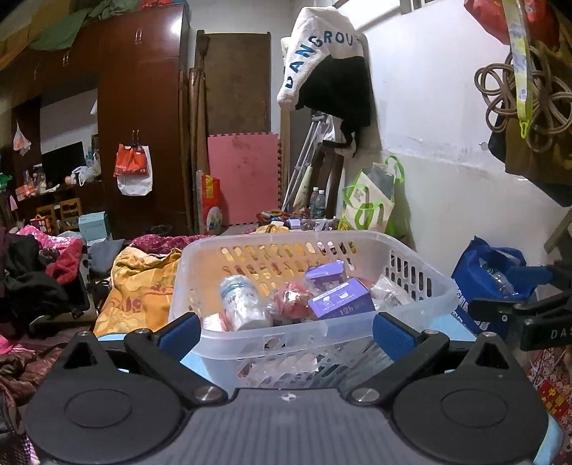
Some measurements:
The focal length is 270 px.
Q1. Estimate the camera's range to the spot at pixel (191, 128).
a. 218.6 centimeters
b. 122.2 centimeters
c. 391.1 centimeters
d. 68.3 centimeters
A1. a

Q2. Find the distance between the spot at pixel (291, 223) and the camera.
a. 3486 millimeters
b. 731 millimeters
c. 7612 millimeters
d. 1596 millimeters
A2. d

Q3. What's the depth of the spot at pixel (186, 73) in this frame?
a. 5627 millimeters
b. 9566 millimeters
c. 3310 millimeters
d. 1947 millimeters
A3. d

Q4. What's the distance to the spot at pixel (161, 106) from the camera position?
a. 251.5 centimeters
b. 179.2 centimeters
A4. b

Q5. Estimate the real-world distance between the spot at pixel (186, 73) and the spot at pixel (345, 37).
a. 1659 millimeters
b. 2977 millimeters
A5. a

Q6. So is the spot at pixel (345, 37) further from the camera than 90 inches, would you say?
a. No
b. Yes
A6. a

